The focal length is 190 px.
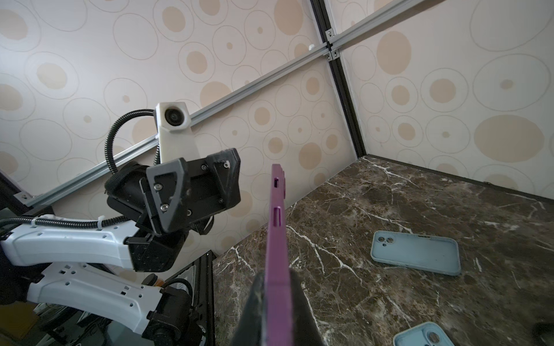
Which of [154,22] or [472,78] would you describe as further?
[154,22]

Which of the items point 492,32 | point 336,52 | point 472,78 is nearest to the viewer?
point 492,32

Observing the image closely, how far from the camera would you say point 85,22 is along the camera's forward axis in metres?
0.493

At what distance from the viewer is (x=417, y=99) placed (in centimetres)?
53.3

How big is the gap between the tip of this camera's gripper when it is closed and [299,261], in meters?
0.458

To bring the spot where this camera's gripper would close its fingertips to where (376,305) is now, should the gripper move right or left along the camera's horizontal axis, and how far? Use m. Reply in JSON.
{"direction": "right", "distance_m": 0.184}

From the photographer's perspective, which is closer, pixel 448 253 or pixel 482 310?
pixel 482 310

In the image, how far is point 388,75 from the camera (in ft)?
1.878

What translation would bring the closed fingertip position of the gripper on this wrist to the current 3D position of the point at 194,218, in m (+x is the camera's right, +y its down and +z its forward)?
(-0.091, -0.001, 0.122)

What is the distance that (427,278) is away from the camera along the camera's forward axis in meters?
0.355

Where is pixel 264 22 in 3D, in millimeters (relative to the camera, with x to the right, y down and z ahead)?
(-42, -455, 628)

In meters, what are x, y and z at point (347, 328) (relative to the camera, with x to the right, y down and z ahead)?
(0.127, 0.264, 0.348)

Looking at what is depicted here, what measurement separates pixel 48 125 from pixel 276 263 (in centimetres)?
76.6

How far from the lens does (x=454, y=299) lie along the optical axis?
315mm

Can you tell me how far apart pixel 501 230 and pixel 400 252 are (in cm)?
17.8

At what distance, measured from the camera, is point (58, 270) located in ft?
1.070

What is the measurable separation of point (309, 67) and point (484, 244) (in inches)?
25.64

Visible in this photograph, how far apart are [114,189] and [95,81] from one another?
465 millimetres

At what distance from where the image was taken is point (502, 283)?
0.999 feet

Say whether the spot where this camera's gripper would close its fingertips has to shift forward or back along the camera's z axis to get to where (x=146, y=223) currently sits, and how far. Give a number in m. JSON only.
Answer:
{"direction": "forward", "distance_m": 0.174}

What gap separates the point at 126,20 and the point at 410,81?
78.1 cm

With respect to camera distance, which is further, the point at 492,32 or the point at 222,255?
the point at 222,255

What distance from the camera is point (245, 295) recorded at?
505 mm

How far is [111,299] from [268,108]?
0.607 m

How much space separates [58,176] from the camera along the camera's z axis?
545 mm

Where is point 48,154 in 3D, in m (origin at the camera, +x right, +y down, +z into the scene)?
(-0.624, -0.045, 0.527)

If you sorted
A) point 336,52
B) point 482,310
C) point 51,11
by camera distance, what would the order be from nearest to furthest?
point 482,310
point 51,11
point 336,52
